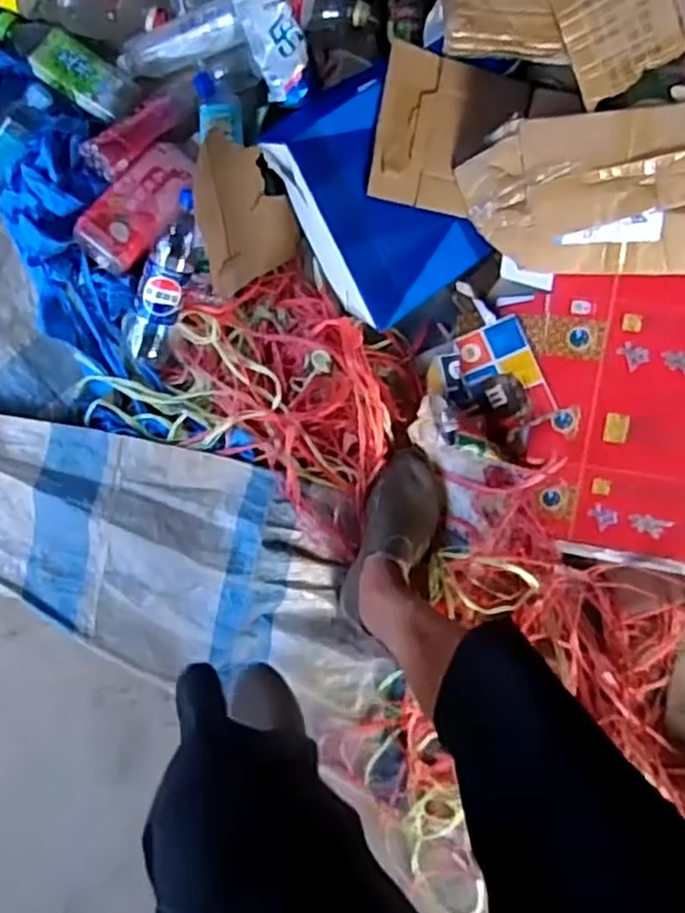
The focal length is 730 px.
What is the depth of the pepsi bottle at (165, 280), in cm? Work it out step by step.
Edge pixels: (191, 193), (133, 365)
Real size ≈ 24.5 cm
Size in the image = √((191 − 133)² + (365 − 193)²) = 182 px
Depth = focal length × real size ÷ size in the image = 730 × 24.5 ÷ 182 = 98.3 cm
